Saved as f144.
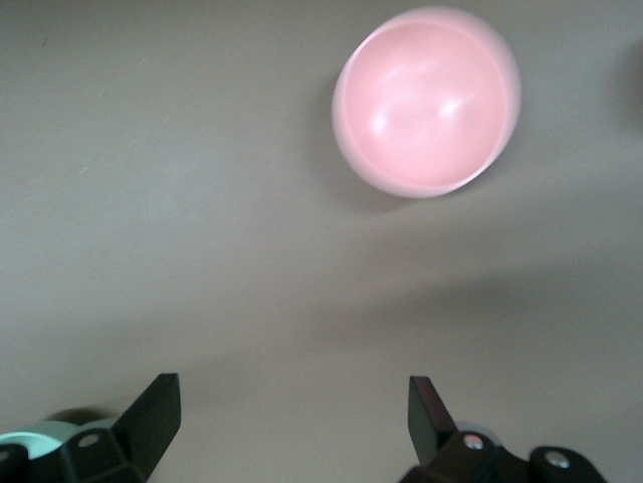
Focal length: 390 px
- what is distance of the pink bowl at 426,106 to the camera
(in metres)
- It's 0.343 m away.
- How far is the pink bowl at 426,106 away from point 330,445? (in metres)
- approx 0.340 m
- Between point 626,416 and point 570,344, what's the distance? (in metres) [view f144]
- Straight line: 0.089 m.
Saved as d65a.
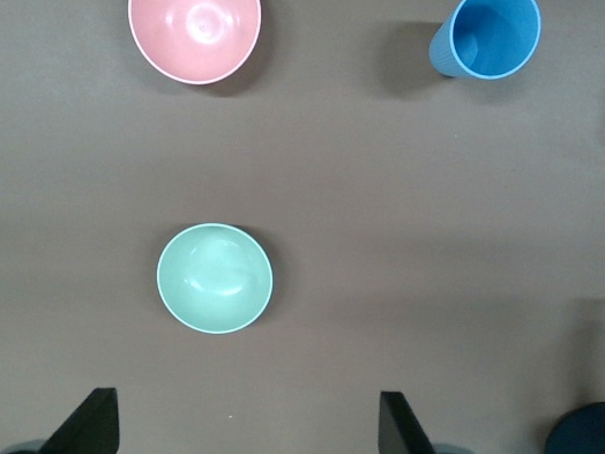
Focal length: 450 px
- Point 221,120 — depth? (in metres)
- 0.532 m.
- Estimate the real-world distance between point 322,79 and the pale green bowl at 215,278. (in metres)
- About 0.278 m.
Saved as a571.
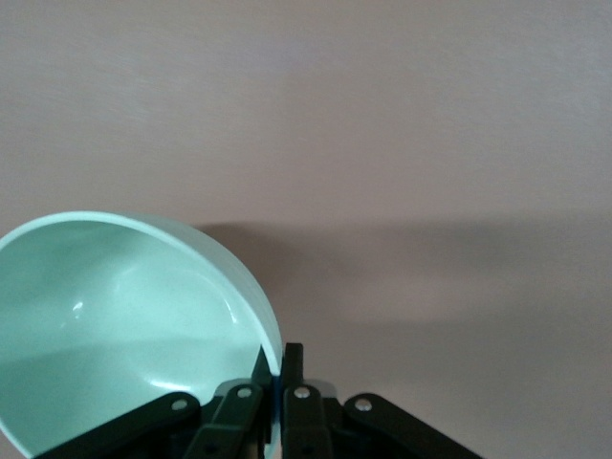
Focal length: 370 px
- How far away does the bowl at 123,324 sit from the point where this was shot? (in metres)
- It's 0.189 m away.
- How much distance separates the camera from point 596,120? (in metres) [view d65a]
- Roughly 0.546 m.
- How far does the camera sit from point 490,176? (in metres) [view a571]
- Close to 0.211 m.
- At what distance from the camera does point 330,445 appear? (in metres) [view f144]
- Looks like 0.392 m.
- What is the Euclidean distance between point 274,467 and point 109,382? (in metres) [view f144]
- Around 0.193 m.
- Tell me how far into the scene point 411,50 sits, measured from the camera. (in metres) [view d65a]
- Around 0.522 m.
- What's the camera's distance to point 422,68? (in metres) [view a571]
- I'd say 0.202 m.
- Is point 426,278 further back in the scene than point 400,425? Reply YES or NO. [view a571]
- YES.
